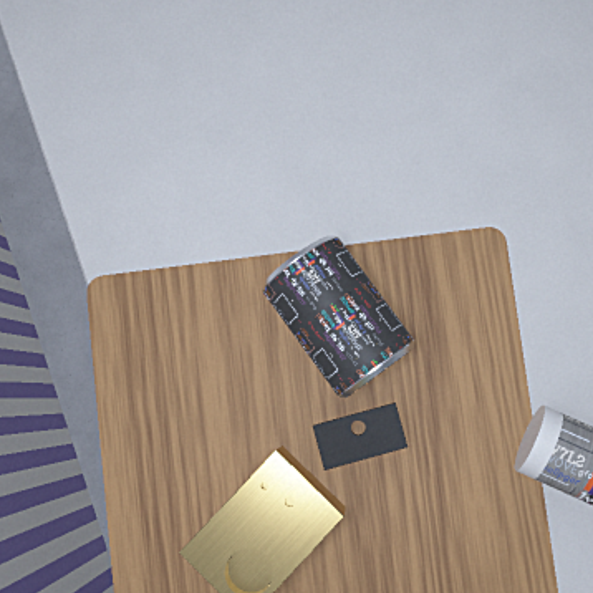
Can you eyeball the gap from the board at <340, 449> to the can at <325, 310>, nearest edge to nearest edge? 16mm
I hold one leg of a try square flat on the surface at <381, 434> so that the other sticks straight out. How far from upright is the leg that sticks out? 0°
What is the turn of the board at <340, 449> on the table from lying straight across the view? 15°
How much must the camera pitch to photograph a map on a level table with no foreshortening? 7°
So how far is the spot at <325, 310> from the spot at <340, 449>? 121mm
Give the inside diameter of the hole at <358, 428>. 12mm
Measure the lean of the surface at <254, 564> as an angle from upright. 90°
